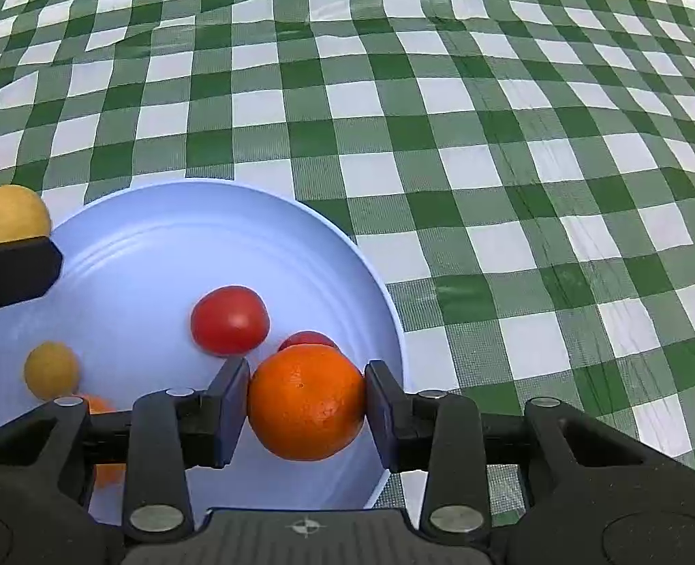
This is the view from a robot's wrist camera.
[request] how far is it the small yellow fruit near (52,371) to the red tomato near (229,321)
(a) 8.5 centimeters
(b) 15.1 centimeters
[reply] a
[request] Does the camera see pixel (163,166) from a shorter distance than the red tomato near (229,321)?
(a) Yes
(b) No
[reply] b
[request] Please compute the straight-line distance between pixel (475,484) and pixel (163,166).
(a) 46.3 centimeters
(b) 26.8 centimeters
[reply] b
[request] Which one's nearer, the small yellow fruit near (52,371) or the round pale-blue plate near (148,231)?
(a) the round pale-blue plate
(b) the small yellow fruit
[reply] b
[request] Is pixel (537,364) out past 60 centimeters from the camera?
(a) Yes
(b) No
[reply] b
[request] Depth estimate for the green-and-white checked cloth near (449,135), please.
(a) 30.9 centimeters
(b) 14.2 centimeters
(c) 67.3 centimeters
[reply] a
